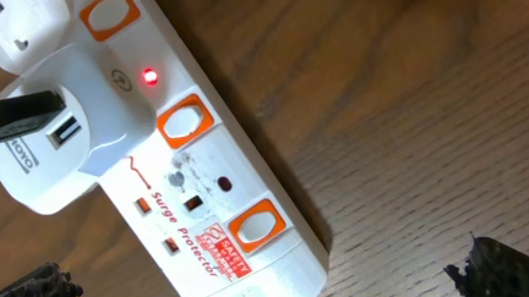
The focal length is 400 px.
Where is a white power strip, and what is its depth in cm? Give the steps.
Pixel: (146, 136)
Endpoints: (35, 210), (213, 89)
Size in the image = sqrt((213 - 35)**2 + (210 - 89)**2) = 215 px
True size ~ 8.5 cm
Distance from the camera = focal length * true size / size in the image = 400 * 8.5 / 215 = 15.8 cm
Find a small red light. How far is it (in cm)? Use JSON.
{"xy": [151, 76], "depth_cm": 16.4}
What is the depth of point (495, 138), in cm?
15.7
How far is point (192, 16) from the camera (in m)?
0.177
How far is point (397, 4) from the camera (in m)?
0.156
